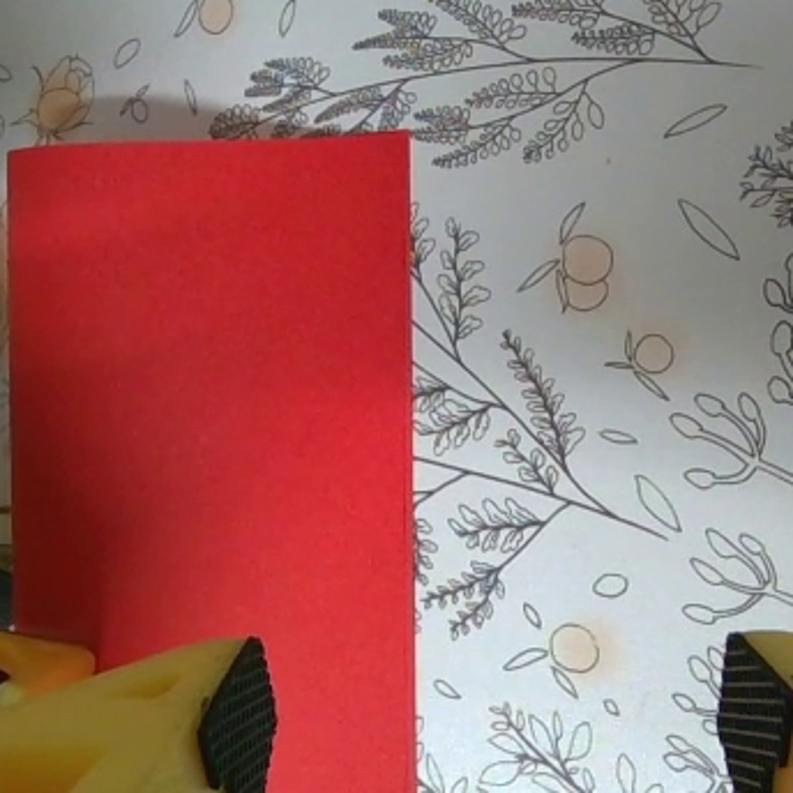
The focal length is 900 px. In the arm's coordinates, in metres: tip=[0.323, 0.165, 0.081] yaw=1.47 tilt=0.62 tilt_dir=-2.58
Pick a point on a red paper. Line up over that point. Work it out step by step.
Red paper: at (210, 351)
Going straight down, the gripper lands at: (654, 550)
Gap right in the picture ≈ -0.087 m
Gap up in the picture ≈ 0.036 m
Picture right, in the arm's axes = (cos(yaw), sin(yaw)) = (cos(1.47), sin(1.47)) = (0.101, 0.995)
Picture up, in the arm's axes = (-sin(yaw), cos(yaw)) = (-0.995, 0.101)
Move = gap right * picture right + gap up * picture up = -0.087 * (0.101, 0.995) + 0.036 * (-0.995, 0.101) = (-0.045, -0.083) m
Goal = tip + move = (0.323, 0.165) + (-0.045, -0.083) = (0.278, 0.082) m
Distance to move = sqrt((-0.045)^2 + (-0.083)^2) = 0.094 m
Lined up already (within 0.02 m)? 0.094 >= 0.02, so no
